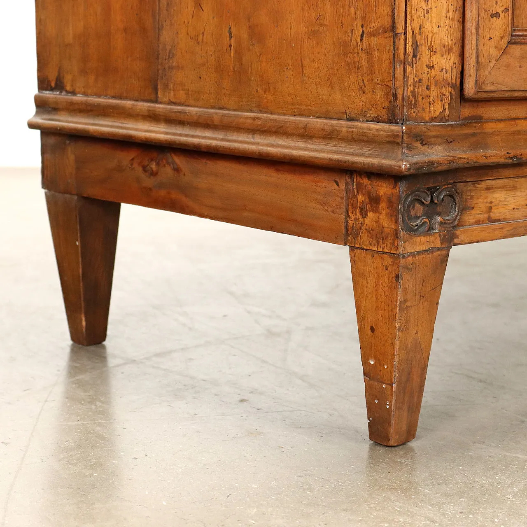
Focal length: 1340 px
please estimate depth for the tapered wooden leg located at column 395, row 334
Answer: 129.6 centimeters
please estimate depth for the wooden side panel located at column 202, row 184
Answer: 146.2 centimeters
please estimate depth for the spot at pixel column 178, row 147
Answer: 146.0 centimeters
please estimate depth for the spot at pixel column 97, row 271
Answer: 169.1 centimeters
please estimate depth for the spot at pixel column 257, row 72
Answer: 137.7 centimeters
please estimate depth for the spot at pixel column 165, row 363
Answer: 163.3 centimeters
